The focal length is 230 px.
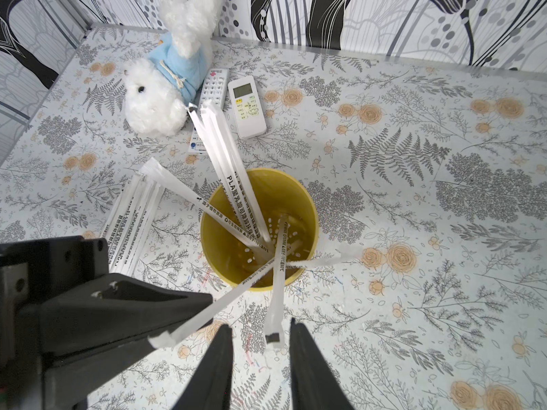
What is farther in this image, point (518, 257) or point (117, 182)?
point (117, 182)

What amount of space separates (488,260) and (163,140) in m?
0.568

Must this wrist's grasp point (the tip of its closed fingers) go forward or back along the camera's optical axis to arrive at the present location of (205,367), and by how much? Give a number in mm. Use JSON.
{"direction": "back", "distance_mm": 27}

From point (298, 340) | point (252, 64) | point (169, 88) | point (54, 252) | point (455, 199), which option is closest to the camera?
point (298, 340)

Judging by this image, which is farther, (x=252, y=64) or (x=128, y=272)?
(x=252, y=64)

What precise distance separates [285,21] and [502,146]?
0.440m

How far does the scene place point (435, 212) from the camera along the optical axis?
35.8 cm

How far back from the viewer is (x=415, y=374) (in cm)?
30.2

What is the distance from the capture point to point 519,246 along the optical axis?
0.334m

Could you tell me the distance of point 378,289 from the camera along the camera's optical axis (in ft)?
1.098

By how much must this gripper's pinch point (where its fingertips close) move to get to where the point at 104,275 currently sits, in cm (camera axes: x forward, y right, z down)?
(4.7, -10.4, -0.8)

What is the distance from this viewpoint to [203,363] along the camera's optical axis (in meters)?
0.070

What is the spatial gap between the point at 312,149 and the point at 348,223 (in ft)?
0.445

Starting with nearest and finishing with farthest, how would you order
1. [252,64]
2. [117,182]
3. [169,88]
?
[169,88], [117,182], [252,64]

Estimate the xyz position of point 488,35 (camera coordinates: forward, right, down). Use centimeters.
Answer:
(40.4, 35.8, -26.5)

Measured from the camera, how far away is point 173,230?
39.5cm

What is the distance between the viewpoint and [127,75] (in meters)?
0.372

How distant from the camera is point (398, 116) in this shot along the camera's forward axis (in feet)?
1.357

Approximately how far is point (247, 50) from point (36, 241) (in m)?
0.517

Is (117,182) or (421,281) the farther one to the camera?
(117,182)

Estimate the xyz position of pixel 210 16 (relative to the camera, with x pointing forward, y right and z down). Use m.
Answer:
(0.414, -0.116, -0.321)

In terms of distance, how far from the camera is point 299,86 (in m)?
0.457

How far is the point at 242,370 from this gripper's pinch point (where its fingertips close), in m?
0.283

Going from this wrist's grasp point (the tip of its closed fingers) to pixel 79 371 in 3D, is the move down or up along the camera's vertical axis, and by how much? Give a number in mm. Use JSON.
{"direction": "down", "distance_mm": 22}

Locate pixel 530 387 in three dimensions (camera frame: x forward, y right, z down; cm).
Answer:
(28.9, 30.3, 20.2)

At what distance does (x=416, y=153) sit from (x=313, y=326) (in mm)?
304

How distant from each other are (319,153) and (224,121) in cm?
24.3
